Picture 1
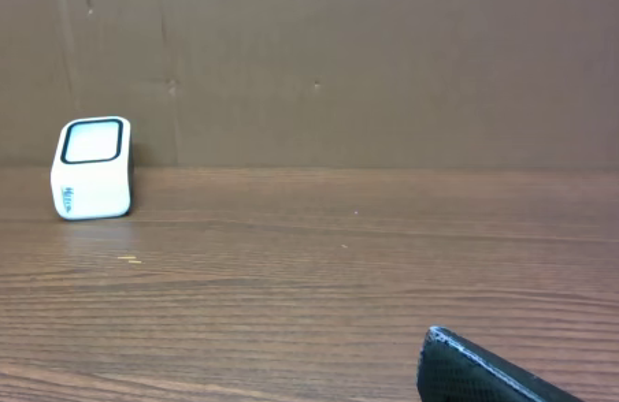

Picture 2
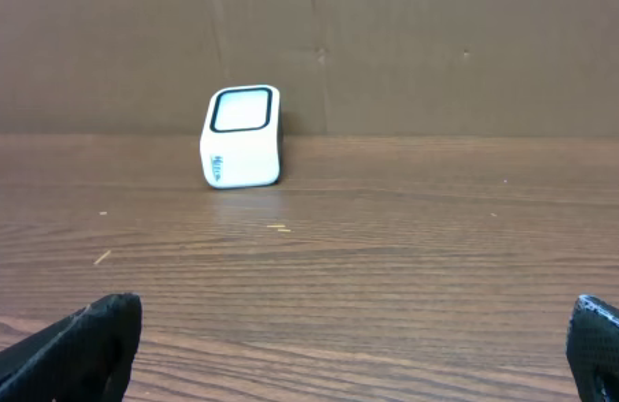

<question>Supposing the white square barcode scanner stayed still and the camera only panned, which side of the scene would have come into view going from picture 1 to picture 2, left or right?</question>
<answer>Left</answer>
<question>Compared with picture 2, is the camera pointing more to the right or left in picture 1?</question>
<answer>Right</answer>
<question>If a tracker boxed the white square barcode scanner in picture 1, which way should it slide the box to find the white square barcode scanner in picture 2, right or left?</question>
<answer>Right</answer>
